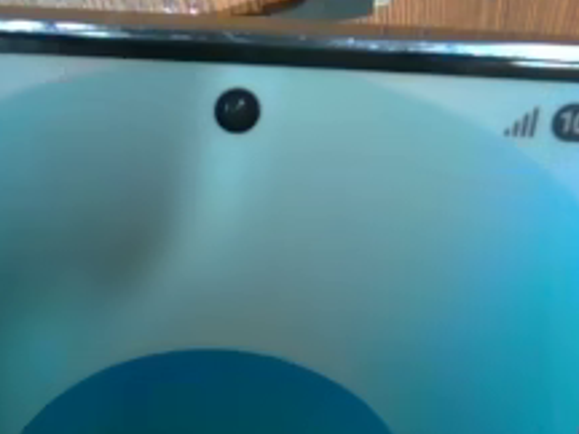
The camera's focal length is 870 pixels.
I'd like to know the distance between point x=451, y=194 and point x=465, y=282. (in cm) 0.8 cm
What's the as-the-crow-flies distance from point x=411, y=389 to point x=398, y=207 in cm? 1.7 cm
is point x=398, y=207 closer than 10 cm to the camera yes
What depth does the camera see point x=323, y=97 at in cm? 6.9 cm
What depth would a depth sensor at the camera report for point x=411, y=389 in cm? 7.7 cm
Does point x=451, y=194 fall at a range of less than 11 cm from the camera? yes
what is distance of point x=465, y=282 to the camera
(in cm) 7.4 cm
